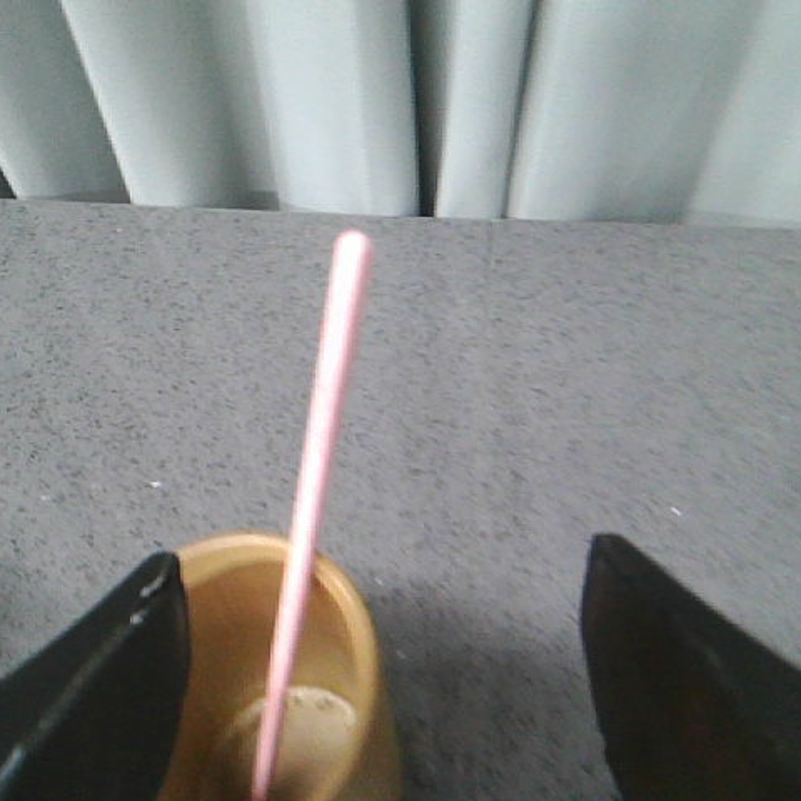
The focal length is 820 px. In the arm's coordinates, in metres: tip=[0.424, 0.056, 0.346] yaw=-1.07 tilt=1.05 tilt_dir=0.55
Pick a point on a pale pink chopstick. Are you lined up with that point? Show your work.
Pale pink chopstick: at (352, 254)
Where the gripper would land if lowered vertically: below the picture
Offset right in the picture ≈ -0.011 m
Offset up in the picture ≈ 0.098 m
Picture right, in the arm's axes = (cos(yaw), sin(yaw)) = (cos(-1.07), sin(-1.07)) = (0.480, -0.877)
Picture up, in the arm's axes = (-sin(yaw), cos(yaw)) = (0.877, 0.480)
Move = offset right × picture right + offset up × picture up = -0.011 × (0.480, -0.877) + 0.098 × (0.877, 0.480) = (0.081, 0.057) m
New position = tip + move = (0.424, 0.056) + (0.081, 0.057) = (0.505, 0.113) m
Length of the move = √(0.081² + 0.057²) = 0.099 m
Lined up (within 0.02 m)? 0.099 ≥ 0.02, so no
